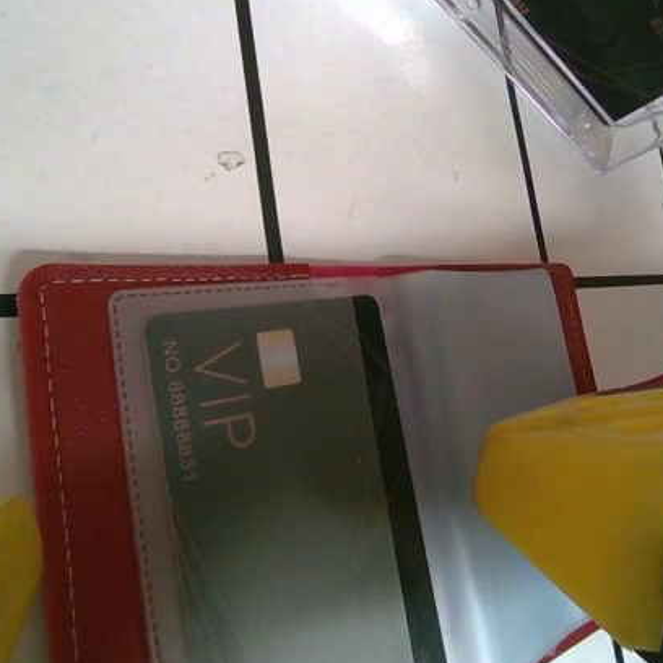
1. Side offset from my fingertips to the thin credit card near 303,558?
left: 0.9 cm
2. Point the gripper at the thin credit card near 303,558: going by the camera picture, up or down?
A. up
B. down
B. down
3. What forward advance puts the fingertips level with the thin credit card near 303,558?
1.7 cm
